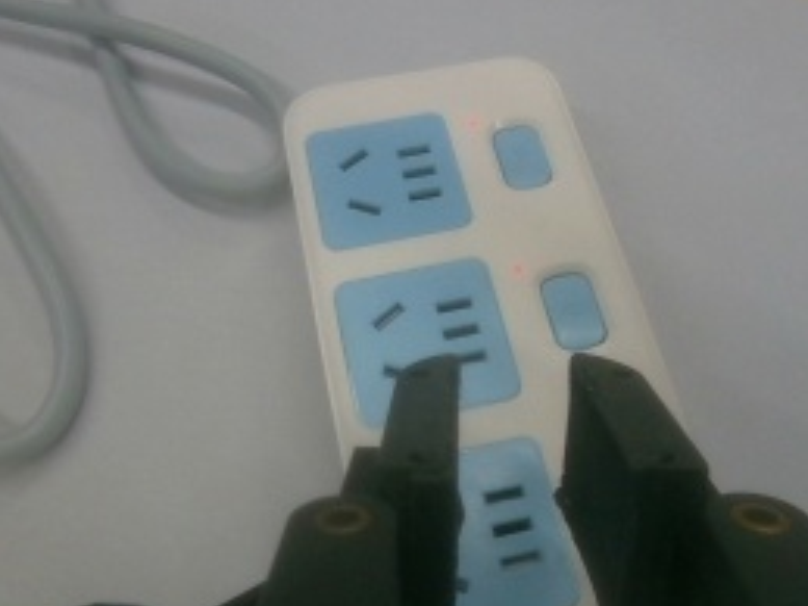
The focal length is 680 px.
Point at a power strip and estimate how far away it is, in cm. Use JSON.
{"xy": [463, 248], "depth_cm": 15.2}
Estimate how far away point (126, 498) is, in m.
0.159
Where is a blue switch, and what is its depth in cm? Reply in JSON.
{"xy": [578, 323], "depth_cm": 14.6}
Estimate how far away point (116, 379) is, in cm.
17.0
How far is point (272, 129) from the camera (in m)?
0.199
